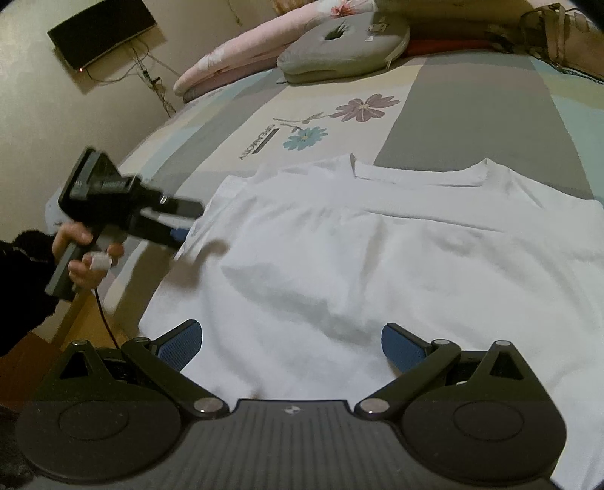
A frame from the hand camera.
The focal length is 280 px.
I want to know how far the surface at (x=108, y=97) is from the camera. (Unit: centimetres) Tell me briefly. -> Seen from the camera, the surface at (x=108, y=97) lies at a depth of 130.8 cm.
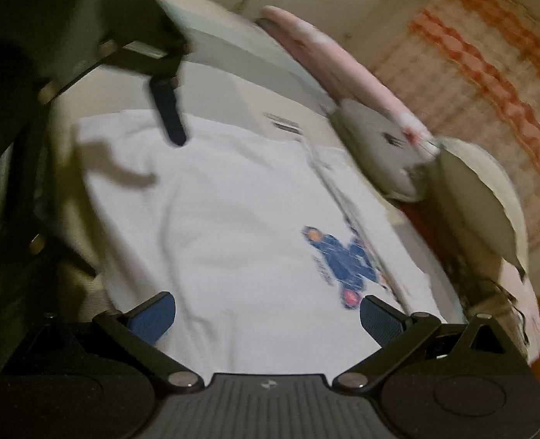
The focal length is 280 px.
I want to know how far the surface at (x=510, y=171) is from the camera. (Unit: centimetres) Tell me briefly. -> Seen from the camera, the surface at (x=510, y=171) lies at a depth of 172.6 cm.
